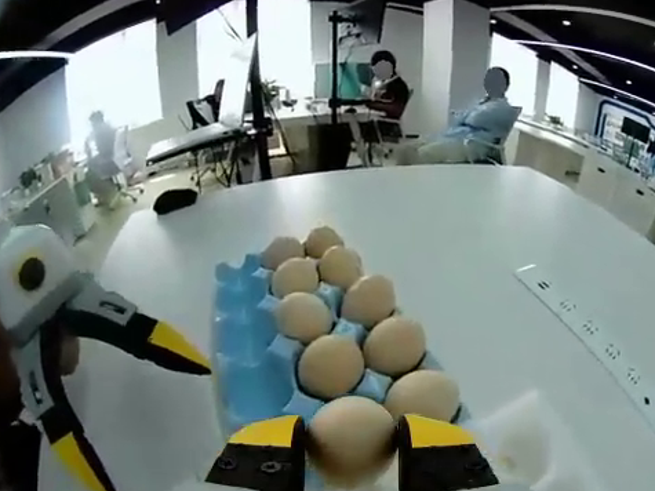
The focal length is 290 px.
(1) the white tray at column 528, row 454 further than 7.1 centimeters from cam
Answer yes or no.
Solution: yes
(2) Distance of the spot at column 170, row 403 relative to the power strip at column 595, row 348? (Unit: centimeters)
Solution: Just about 42.0 centimeters.
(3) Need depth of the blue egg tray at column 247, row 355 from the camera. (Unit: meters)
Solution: Roughly 0.202 meters.
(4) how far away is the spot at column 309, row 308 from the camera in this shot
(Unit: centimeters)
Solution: Somewhere near 20.3 centimeters.
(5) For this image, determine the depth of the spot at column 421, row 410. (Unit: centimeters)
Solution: I'd estimate 13.5 centimeters.
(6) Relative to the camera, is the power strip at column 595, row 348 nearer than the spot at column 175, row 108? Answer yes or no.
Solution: yes
